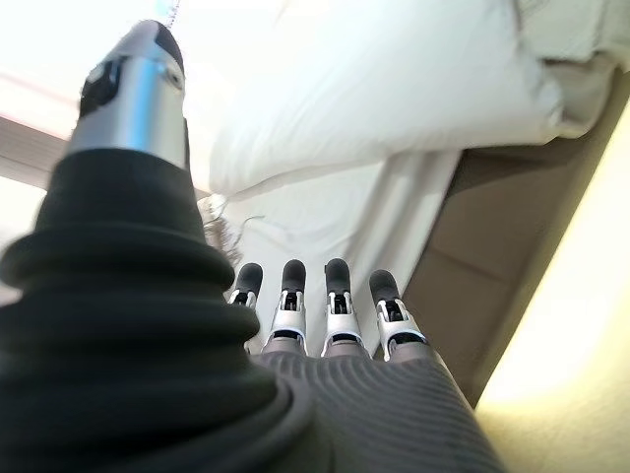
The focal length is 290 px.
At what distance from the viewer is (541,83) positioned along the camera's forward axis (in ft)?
1.209

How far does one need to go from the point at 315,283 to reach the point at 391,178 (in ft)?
0.830

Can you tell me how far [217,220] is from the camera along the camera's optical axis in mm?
1356

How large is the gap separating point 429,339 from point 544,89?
0.409 meters

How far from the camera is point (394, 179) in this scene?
0.533 meters

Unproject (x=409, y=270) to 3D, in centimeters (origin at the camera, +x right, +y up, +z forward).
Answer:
(23.3, -6.0, 57.8)

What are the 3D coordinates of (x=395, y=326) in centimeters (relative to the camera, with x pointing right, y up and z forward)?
(4.6, -3.8, 13.0)

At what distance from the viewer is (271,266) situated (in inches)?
31.42

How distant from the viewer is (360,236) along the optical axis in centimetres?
55.2

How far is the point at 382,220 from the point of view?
0.548m

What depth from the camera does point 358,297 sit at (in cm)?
58.2

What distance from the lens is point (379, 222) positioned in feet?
1.801

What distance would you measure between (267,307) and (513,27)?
68.1 cm

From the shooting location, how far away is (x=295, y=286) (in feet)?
0.480

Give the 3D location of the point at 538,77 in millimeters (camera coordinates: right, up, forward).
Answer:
(318, 209, 369)
